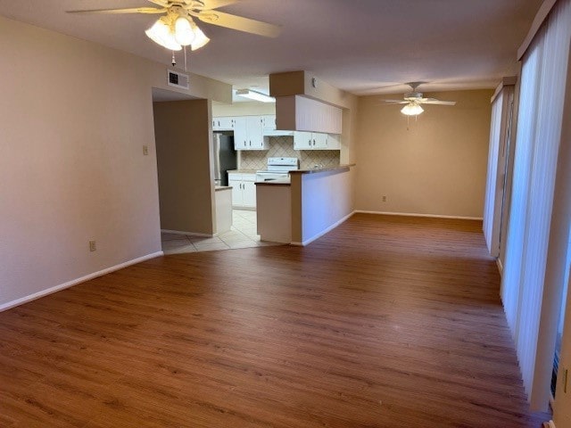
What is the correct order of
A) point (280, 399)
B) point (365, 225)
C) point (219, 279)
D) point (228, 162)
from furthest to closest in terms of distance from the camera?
1. point (228, 162)
2. point (365, 225)
3. point (219, 279)
4. point (280, 399)

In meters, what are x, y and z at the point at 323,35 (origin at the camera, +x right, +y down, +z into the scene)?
(0.35, -1.65, 3.58)

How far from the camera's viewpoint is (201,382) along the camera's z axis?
7.61 feet

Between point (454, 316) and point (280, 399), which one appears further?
point (454, 316)

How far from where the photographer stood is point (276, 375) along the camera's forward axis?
239cm

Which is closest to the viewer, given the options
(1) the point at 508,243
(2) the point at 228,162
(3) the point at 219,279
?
(1) the point at 508,243

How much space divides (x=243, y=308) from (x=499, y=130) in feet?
12.9

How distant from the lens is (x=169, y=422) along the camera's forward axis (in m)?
1.99

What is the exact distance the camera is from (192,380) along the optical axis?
92.3 inches

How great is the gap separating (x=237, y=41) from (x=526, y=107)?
2578 mm

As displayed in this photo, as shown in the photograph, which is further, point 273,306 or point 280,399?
point 273,306

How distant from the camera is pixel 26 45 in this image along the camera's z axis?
3.35 m

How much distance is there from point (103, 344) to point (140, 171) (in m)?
2.44

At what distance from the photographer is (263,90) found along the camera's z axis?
6852 mm

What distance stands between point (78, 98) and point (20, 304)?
2011 millimetres

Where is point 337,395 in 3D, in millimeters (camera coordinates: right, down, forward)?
(296, 1028, 2199)

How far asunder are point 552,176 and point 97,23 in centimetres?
358

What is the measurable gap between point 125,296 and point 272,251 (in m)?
2.13

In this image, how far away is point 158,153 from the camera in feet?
20.5

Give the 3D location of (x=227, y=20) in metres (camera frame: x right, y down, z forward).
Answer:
(-0.37, -1.21, 2.43)

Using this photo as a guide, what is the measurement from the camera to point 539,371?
204 cm

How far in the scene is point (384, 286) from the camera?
3.94 meters
